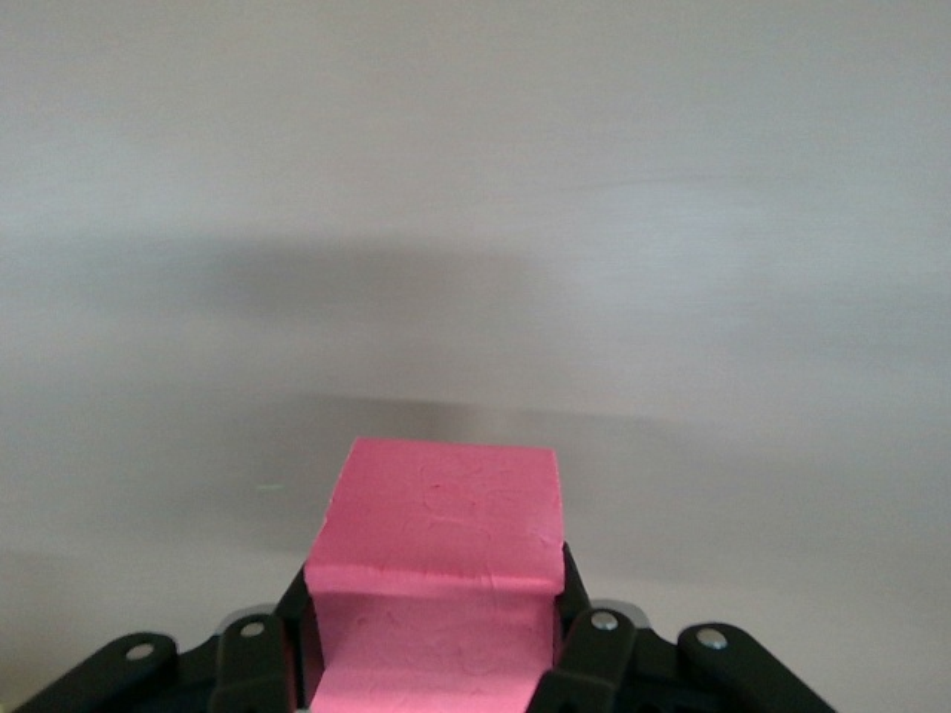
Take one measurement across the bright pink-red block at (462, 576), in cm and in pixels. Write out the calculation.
True size ≈ 5.6 cm
Endpoints: (306, 576), (562, 576)
Apparent size = 562 - 306 = 256 px
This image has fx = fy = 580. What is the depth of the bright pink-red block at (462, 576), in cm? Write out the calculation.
Distance = focal length * true size / apparent size = 580 * 5.6 / 256 = 12.7 cm
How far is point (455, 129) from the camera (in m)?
0.23
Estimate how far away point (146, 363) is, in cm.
25.1
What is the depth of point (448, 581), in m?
0.12
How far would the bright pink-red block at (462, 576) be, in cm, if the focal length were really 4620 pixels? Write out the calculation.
Distance = focal length * true size / apparent size = 4620 * 5.6 / 256 = 101.1 cm
